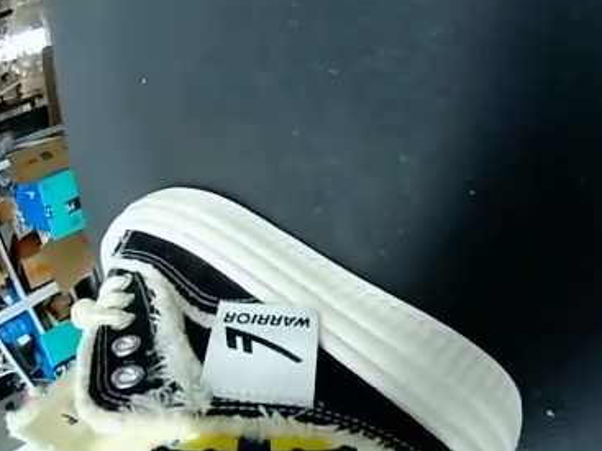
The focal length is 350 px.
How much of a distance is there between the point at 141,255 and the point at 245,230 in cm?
4.8

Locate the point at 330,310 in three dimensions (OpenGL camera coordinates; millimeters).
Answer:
(10, -28, -114)

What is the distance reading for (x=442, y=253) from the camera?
103 mm

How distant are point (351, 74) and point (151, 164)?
16.2 centimetres

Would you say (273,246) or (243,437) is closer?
(243,437)

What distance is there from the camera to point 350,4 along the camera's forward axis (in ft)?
0.30

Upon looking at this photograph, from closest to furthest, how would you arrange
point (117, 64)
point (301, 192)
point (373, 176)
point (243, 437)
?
point (243, 437) < point (373, 176) < point (301, 192) < point (117, 64)

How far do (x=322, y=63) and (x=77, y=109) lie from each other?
1.011ft

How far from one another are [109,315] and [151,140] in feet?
0.42

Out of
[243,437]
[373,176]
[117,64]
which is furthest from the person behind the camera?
[117,64]

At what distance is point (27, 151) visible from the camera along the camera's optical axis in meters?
1.20

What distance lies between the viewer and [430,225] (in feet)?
0.34

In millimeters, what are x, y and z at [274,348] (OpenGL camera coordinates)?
(-8, -38, -103)

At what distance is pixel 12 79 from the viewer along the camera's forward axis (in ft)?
9.28

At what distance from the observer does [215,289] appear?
0.416ft

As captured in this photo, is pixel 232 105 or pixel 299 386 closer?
pixel 299 386

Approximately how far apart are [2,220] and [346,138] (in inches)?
106.23

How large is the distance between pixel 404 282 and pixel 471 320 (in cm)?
2.8

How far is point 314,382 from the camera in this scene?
9.6 cm

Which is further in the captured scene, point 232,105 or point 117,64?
point 117,64

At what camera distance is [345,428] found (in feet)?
0.28

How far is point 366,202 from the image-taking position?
0.12 m

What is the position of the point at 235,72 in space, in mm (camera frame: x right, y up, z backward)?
(-25, 65, -134)
